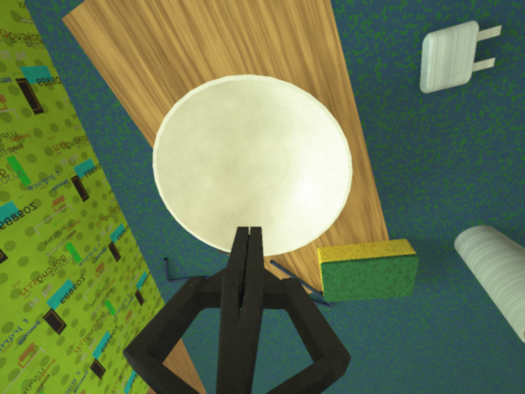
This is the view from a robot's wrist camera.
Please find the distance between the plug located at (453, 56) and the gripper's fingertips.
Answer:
about 21.4cm
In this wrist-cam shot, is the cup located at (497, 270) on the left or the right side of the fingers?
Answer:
right
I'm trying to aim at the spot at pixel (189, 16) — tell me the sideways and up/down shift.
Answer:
left: 5.6cm and up: 11.8cm
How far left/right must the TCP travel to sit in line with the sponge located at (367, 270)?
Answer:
right: 13.5cm
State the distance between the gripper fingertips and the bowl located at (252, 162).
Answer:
about 13.1cm
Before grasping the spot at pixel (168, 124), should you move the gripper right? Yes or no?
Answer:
no
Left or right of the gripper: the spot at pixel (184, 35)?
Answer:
left
